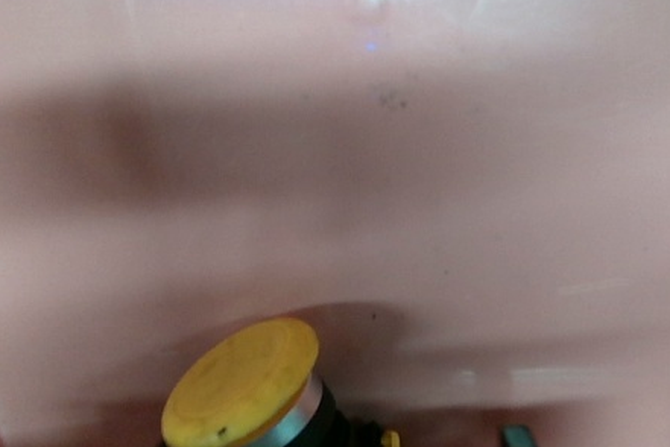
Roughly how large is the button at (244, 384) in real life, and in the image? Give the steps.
Real span ≈ 3.9 cm
Edges: (171, 446), (312, 329)
Apparent span = √((312 − 171)² + (446 − 329)²) = 183 px
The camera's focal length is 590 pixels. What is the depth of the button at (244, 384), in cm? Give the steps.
Distance = focal length × real span / apparent span = 590 × 3.9 / 183 = 12.6 cm
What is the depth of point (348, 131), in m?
0.133
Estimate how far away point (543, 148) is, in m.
0.133
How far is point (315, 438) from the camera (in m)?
0.132
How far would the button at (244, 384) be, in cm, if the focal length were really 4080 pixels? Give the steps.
Distance = focal length × real span / apparent span = 4080 × 3.9 / 183 = 87.0 cm
